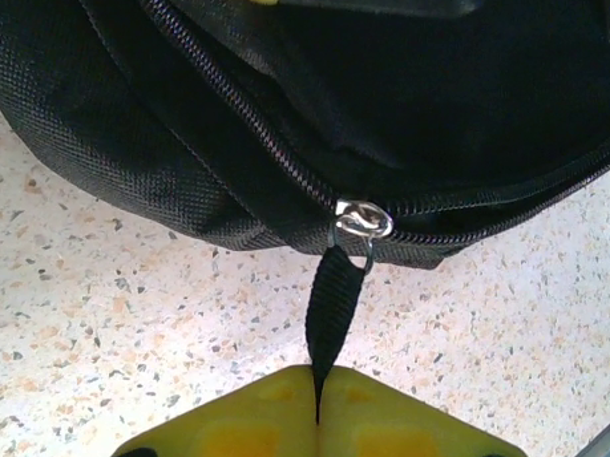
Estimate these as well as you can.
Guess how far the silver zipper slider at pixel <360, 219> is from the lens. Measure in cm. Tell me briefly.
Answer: Looks like 9.6 centimetres.
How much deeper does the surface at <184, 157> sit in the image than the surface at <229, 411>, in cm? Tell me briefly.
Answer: About 3.9 centimetres.
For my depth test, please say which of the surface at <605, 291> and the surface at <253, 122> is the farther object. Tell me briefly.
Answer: The surface at <605, 291>, by depth.
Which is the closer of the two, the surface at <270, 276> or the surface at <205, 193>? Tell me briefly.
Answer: That's the surface at <205, 193>.
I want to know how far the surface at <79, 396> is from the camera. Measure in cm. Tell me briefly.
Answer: It's 15.2 centimetres away.
